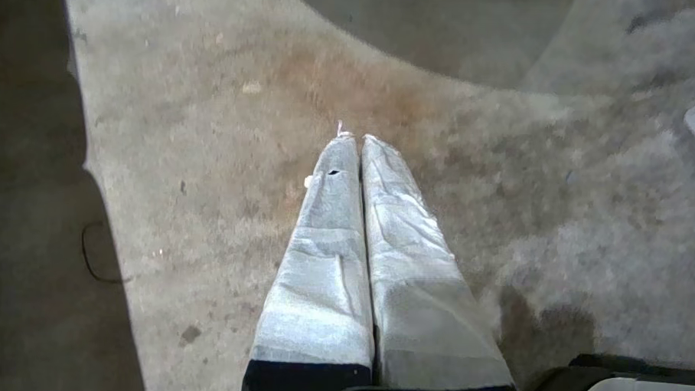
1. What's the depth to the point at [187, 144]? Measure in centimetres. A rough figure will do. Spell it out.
sixty-eight centimetres
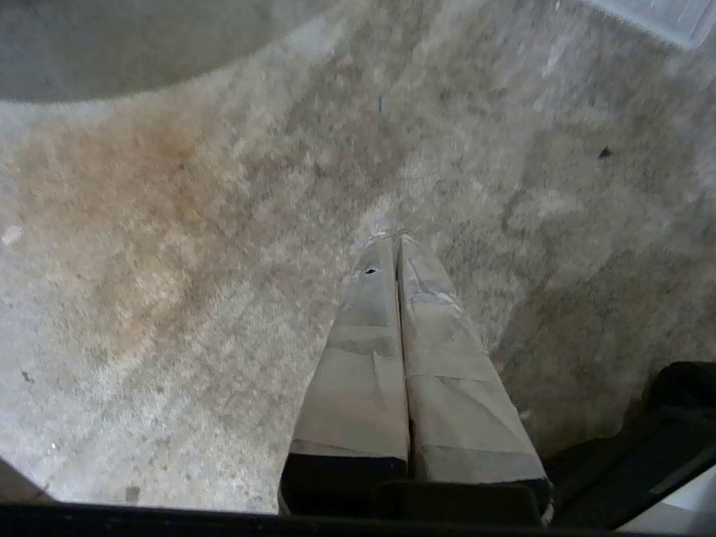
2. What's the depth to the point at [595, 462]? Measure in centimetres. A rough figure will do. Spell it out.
thirty-seven centimetres
